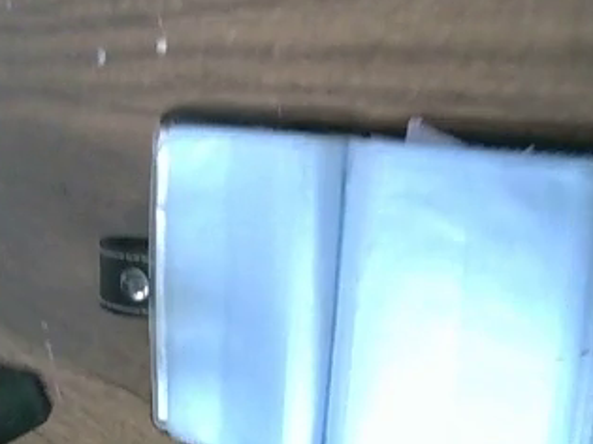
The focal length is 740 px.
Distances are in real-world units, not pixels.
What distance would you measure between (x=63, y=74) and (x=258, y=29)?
0.329ft

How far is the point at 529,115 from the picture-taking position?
0.511 ft

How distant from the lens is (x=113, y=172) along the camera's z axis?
254mm

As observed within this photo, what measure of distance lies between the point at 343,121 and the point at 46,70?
0.473ft

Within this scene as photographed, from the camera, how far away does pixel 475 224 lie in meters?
0.150

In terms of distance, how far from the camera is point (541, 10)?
153 mm

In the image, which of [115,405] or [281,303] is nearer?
[281,303]

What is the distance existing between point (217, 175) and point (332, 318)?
0.051 m

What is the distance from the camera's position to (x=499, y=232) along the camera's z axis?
0.147m

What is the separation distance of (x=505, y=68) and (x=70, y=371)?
202 mm

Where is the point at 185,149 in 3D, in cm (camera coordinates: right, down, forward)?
(-3.1, -2.0, 20.7)

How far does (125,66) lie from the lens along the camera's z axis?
9.71 inches

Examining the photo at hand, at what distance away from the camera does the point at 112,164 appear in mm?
255

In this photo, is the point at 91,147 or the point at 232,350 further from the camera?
the point at 91,147

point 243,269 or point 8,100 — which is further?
point 8,100

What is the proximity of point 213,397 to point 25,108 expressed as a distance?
15.1 cm

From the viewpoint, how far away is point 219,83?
217 mm

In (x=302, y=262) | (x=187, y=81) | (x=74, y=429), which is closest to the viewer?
(x=302, y=262)

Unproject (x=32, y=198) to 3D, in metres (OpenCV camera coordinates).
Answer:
(-0.105, -0.009, 0.292)

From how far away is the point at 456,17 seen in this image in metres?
0.165

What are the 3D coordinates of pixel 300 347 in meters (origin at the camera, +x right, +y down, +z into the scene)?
(0.001, 0.032, 0.185)

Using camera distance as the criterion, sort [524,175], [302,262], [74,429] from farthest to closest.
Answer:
1. [74,429]
2. [302,262]
3. [524,175]

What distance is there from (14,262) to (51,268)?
0.095ft
